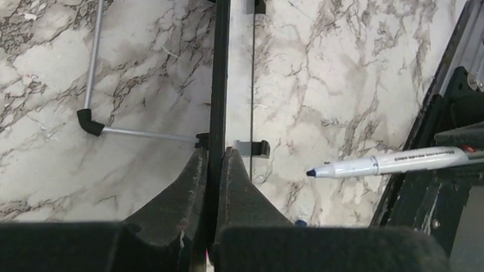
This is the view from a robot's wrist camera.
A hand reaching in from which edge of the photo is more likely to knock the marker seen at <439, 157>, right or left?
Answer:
Right
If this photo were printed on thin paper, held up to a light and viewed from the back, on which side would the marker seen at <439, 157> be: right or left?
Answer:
Left
